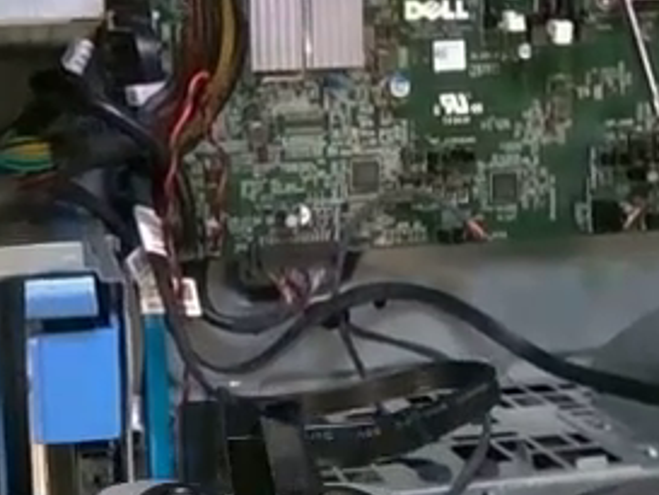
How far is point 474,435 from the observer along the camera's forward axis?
35.3 cm

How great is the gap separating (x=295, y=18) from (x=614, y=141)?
0.147 meters

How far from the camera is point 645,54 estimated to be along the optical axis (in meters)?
0.382

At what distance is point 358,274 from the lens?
396mm

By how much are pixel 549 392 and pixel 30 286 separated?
9.78 inches

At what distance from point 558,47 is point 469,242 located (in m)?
0.086

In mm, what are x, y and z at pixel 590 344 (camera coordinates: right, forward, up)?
(108, 437, -40)

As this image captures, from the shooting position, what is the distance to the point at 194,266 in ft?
1.193

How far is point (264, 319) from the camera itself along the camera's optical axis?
0.368 m

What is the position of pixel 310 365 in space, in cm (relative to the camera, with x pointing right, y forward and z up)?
(-0.9, 39.9, -4.7)

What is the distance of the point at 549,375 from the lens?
1.367 ft

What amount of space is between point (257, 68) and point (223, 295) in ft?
0.292

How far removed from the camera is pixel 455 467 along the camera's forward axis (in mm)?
333

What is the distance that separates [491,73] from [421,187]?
5.3 centimetres

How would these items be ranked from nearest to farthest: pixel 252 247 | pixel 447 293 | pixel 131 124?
pixel 131 124 → pixel 252 247 → pixel 447 293

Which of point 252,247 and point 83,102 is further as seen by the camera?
point 252,247

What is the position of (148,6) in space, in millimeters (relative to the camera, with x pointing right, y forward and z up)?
(-66, 339, 88)

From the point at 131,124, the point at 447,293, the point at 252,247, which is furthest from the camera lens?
the point at 447,293

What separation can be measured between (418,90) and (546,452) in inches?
5.48

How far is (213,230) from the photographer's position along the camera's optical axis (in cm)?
36.2

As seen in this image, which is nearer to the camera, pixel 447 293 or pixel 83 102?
pixel 83 102

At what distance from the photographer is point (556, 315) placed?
432 millimetres

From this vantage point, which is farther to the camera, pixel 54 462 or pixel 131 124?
pixel 131 124
